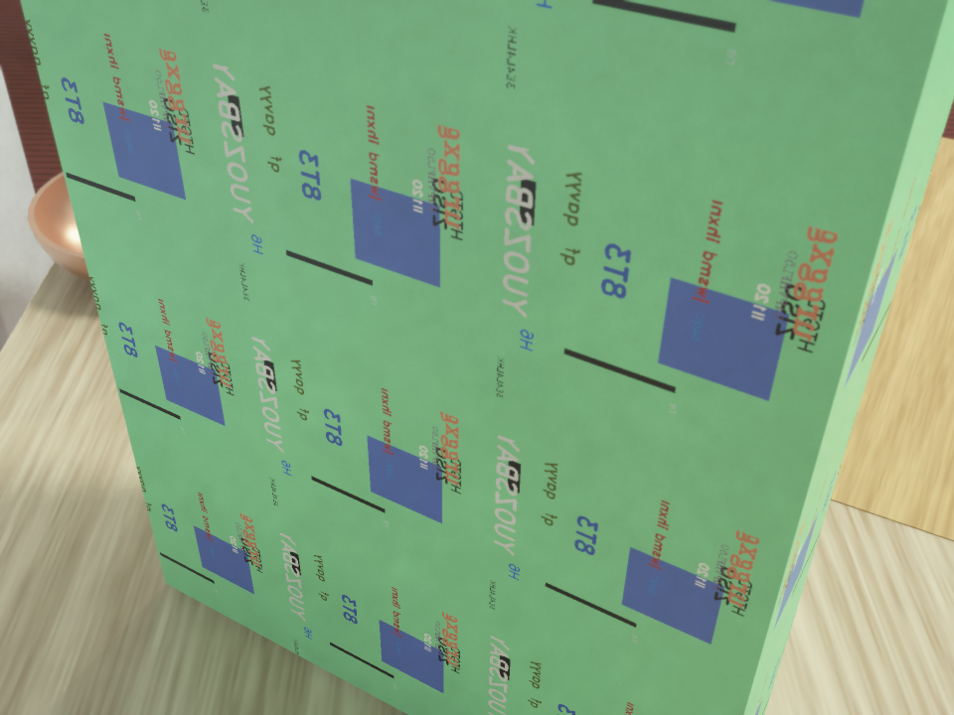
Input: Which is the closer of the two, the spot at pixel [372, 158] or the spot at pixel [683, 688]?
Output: the spot at pixel [372, 158]
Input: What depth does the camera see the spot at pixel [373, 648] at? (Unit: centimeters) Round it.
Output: about 34 cm
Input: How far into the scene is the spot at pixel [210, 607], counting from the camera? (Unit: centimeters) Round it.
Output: about 38 cm
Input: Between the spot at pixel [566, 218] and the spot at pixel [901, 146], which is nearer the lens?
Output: the spot at pixel [901, 146]
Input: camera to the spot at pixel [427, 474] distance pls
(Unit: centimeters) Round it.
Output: about 27 cm
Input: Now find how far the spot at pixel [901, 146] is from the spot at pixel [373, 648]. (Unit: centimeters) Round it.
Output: about 23 cm
